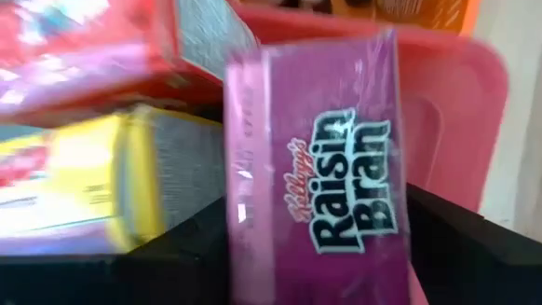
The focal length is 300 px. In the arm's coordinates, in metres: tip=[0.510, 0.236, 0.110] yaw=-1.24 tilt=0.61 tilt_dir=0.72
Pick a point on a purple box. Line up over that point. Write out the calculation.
Purple box: pixel (320, 156)
Going straight down, the gripper lands at: (328, 192)
Offset right in the picture ≈ 0.006 m (measured in the arm's xy plane; from this camera angle, the point appears left of the landing spot)
Offset up in the picture ≈ 0.006 m
Picture right, in the arm's axes = (cos(yaw), sin(yaw)) = (cos(-1.24), sin(-1.24)) = (0.325, -0.946)
Picture up, in the arm's axes = (-sin(yaw), cos(yaw)) = (0.946, 0.325)
Move = offset right × picture right + offset up × picture up = 0.006 × (0.325, -0.946) + 0.006 × (0.946, 0.325) = (0.008, -0.004) m
Target = tip + move = (0.510, 0.236) + (0.008, -0.004) = (0.518, 0.232) m
Distance to move = √(0.008² + (-0.004)²) = 0.009 m
Lined up already (within 0.02 m)? 0.009 < 0.02, so yes
